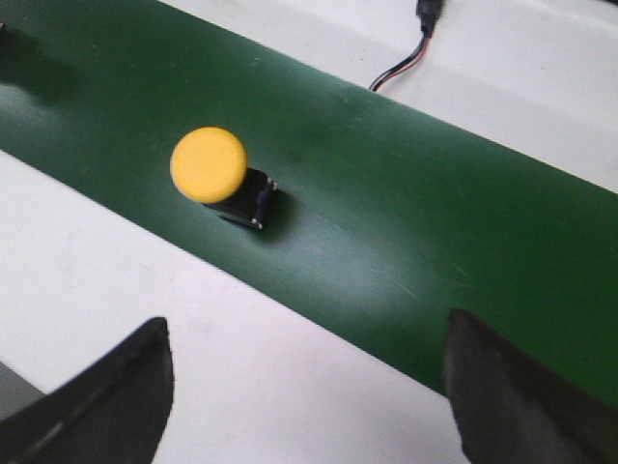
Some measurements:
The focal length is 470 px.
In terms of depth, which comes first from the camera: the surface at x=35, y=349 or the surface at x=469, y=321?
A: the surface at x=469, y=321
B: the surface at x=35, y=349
A: the surface at x=469, y=321
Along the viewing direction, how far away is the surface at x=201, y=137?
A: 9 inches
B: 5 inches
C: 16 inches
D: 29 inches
A: 9 inches
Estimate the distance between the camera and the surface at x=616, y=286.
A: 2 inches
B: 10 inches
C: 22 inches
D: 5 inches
B: 10 inches
